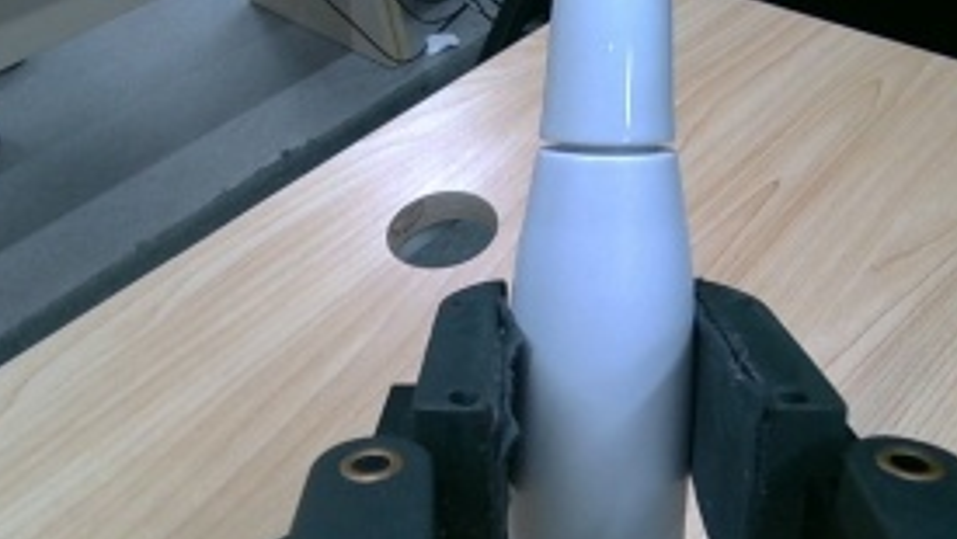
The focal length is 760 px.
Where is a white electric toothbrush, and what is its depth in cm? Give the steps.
Pixel: (603, 276)
Opposite edges: (516, 300), (690, 304)
Apparent size = sqrt((690 - 516)^2 + (304 - 300)^2) = 174 px
Actual size ≈ 2.2 cm
Distance from the camera = focal length * actual size / apparent size = 760 * 2.2 / 174 = 9.6 cm
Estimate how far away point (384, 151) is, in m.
0.376
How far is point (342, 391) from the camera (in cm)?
28.0
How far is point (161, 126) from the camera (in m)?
1.510
